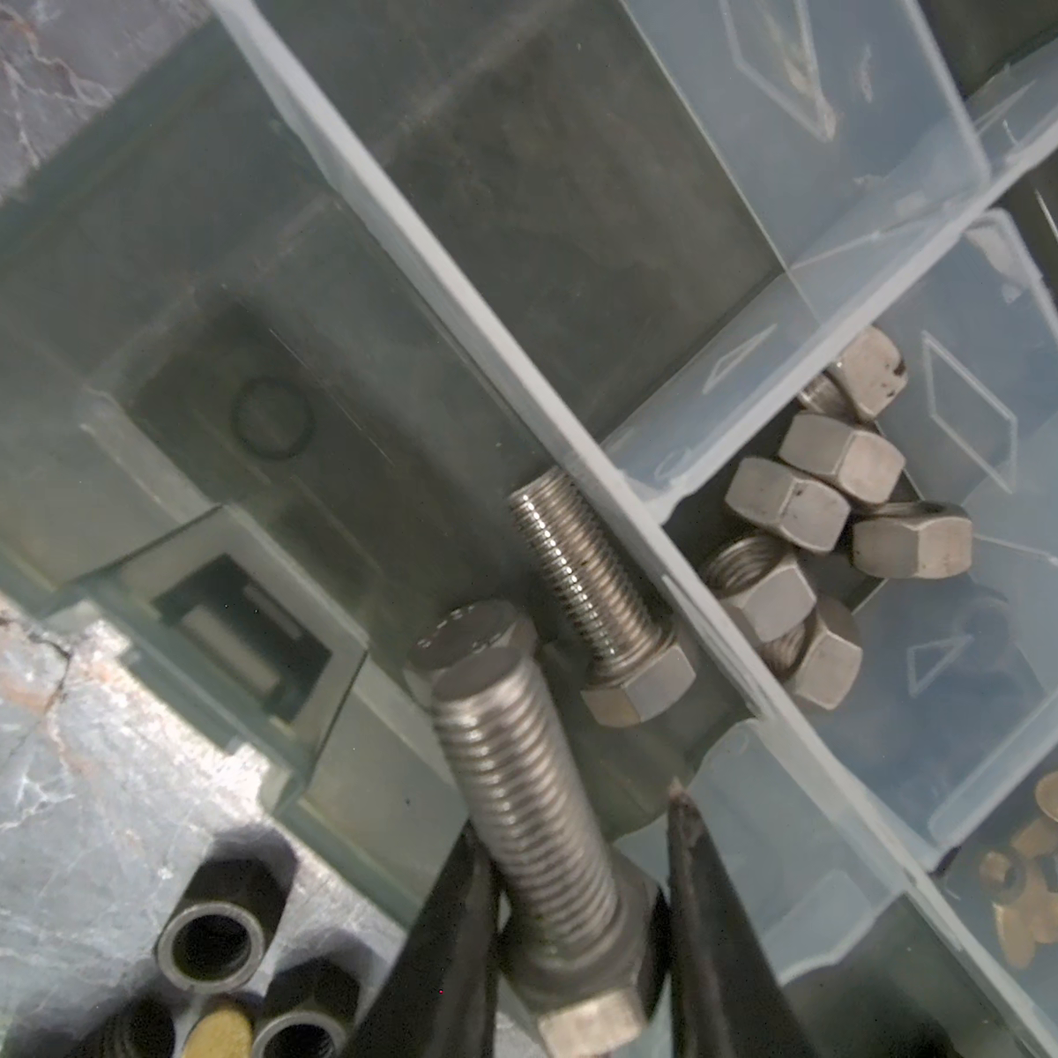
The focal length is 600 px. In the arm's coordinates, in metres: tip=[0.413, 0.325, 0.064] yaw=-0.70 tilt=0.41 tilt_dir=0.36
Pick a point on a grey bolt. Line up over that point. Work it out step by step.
Grey bolt: at (642, 677)
Going straight down, the gripper lands at: (599, 859)
Error right in the image ≈ 0.014 m
Error up in the image ≈ 0.019 m
Image right, in the arm's axes = (cos(yaw), sin(yaw)) = (cos(-0.70), sin(-0.70)) = (0.765, -0.644)
Image up, in the arm's axes = (-sin(yaw), cos(yaw)) = (0.644, 0.765)
Move = error right × image right + error up × image up = 0.014 × (0.765, -0.644) + 0.019 × (0.644, 0.765) = (0.023, 0.006) m
Goal = tip + move = (0.413, 0.325) + (0.023, 0.006) = (0.436, 0.331) m
Distance to move = √(0.023² + 0.006²) = 0.024 m
Lined up before moving (within 0.02 m)? 0.024 ≥ 0.02, so no
